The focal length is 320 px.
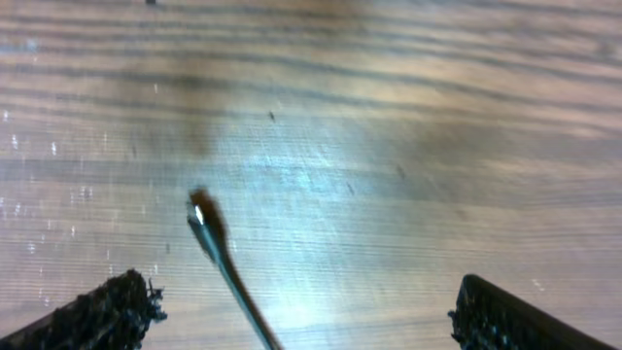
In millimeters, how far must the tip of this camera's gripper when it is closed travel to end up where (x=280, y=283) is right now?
73

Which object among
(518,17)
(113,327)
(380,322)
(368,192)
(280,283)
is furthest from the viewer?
(380,322)

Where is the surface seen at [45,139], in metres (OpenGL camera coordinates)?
(-0.097, 0.013, -0.115)

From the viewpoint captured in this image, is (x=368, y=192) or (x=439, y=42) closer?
(x=439, y=42)

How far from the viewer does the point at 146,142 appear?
0.382 feet

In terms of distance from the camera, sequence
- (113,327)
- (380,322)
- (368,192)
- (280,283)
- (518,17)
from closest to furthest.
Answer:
1. (113,327)
2. (518,17)
3. (368,192)
4. (280,283)
5. (380,322)

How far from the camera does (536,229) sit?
0.147m

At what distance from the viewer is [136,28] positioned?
0.095 m

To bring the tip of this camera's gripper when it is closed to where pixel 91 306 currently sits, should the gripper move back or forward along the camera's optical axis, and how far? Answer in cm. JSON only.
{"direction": "back", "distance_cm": 2.7}

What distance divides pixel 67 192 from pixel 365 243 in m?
0.130

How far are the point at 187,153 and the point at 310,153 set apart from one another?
0.153ft

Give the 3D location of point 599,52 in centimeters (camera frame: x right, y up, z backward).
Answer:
(9.5, 4.0, -10.3)

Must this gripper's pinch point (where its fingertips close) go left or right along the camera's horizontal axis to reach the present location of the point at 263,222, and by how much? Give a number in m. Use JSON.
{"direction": "left", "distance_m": 0.019}

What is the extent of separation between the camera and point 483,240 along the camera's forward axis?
0.491 ft

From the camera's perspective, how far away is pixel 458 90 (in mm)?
109

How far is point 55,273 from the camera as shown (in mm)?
155

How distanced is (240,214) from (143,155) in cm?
4.5

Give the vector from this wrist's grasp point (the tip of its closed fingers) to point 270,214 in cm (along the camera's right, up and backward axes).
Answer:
(-1.6, 1.7, -4.2)

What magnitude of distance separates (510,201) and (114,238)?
17.8 centimetres

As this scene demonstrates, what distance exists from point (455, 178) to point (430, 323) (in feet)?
0.347

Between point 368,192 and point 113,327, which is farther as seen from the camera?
point 368,192

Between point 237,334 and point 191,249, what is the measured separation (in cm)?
7.5

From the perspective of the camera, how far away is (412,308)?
0.179 m

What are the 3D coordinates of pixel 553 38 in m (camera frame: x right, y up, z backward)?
(0.078, 0.043, -0.100)

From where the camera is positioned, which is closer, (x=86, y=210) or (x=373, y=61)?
(x=373, y=61)

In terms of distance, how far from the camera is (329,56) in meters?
0.101

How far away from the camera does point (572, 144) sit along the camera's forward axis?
0.121 meters
